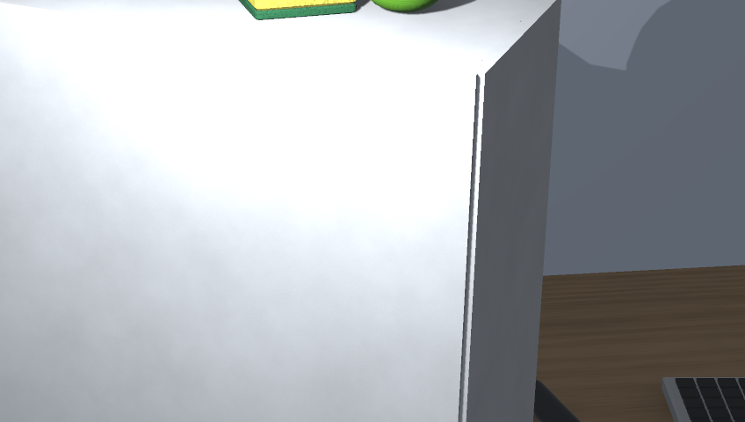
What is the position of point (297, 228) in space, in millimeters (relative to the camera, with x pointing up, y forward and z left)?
(-11, 1483, 48)

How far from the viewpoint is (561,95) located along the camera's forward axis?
2.42 metres

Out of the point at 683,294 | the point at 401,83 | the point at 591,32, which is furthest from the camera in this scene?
the point at 591,32

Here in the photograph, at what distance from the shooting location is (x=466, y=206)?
143.4 centimetres

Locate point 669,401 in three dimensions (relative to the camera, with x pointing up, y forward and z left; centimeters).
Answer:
(-16.8, 202.9, -26.2)

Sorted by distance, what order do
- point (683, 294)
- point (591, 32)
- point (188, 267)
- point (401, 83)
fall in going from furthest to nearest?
1. point (591, 32)
2. point (683, 294)
3. point (188, 267)
4. point (401, 83)

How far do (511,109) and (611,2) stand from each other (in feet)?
3.09

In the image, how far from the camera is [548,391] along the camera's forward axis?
78.79 inches

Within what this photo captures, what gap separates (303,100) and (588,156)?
104.5 centimetres

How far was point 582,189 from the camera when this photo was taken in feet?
8.10

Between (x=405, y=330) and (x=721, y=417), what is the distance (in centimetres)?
58.4

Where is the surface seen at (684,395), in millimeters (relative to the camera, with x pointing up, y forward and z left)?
(-162, 2020, -274)

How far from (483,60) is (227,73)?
0.17 m

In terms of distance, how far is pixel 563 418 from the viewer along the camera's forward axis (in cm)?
195.7

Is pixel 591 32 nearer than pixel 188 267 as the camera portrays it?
No

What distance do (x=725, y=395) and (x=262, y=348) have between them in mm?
631

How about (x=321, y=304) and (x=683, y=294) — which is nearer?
(x=321, y=304)

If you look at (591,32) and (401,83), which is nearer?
(401,83)

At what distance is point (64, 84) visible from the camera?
1504 millimetres

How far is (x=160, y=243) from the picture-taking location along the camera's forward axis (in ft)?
5.00

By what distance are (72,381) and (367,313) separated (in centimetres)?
23.5

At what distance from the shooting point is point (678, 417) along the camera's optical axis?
1991 mm

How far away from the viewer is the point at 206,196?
1.50 meters
